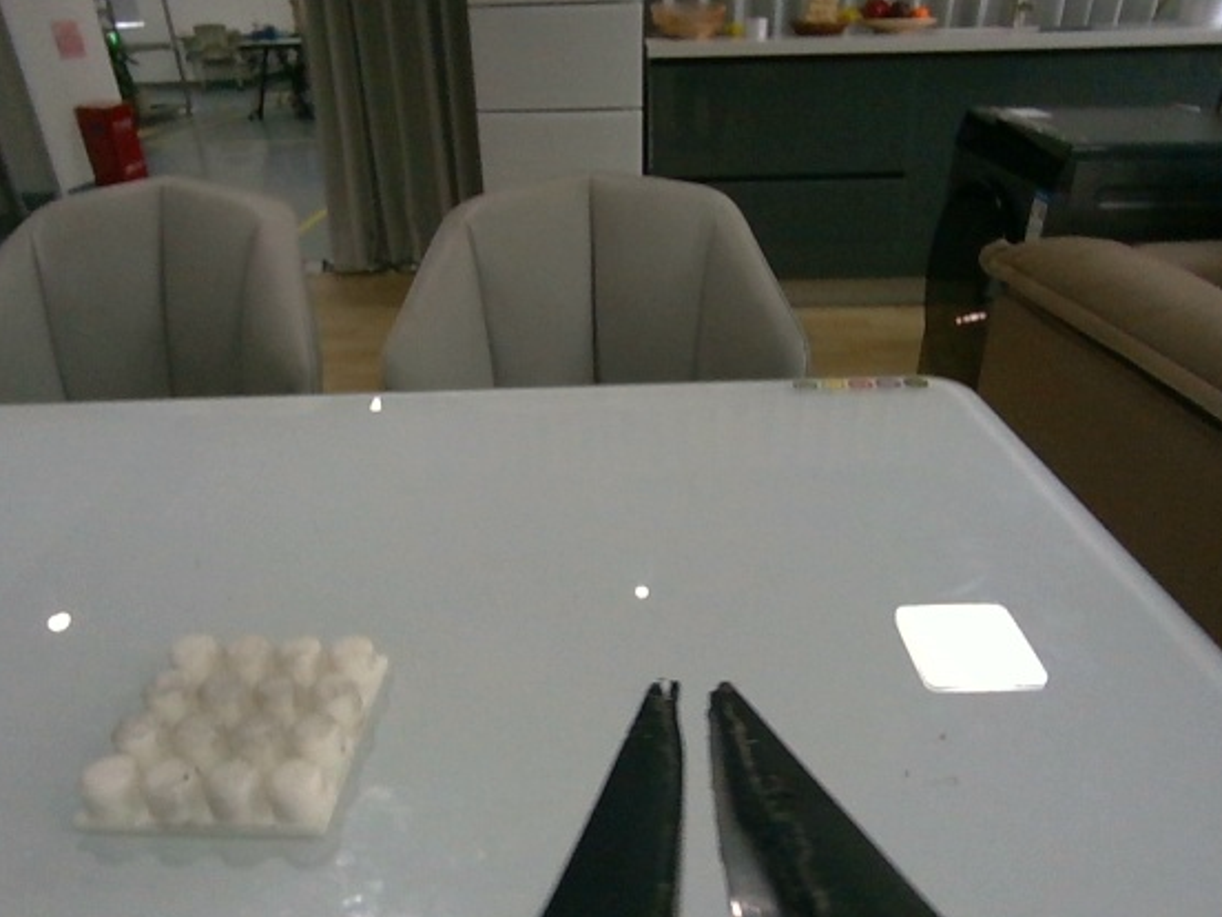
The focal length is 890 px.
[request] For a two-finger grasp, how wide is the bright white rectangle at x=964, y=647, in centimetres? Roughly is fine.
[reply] approx. 8 cm
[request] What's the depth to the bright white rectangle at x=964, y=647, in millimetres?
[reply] approx. 547 mm
